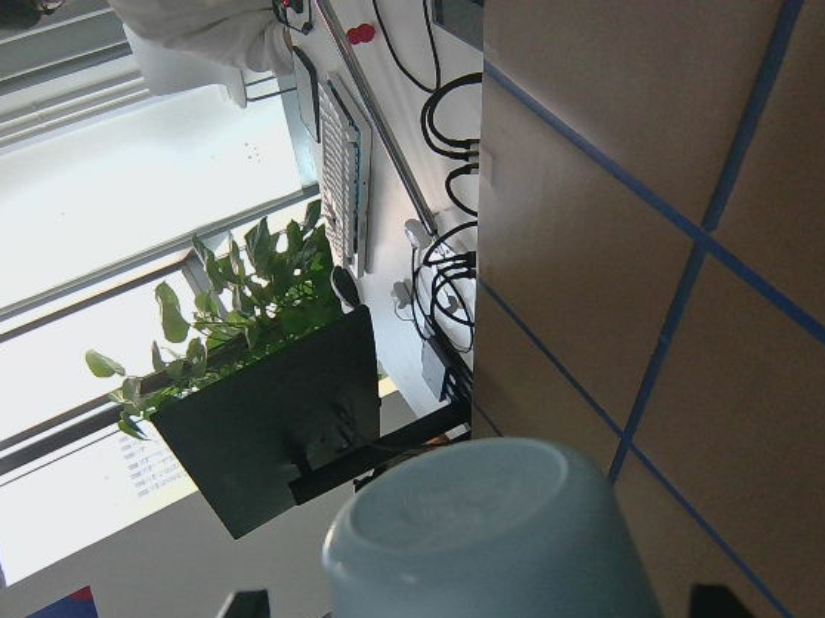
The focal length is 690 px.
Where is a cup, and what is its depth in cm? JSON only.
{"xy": [496, 578], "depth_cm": 11.8}
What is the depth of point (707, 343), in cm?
45.7
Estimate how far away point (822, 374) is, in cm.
38.3
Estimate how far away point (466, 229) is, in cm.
79.6
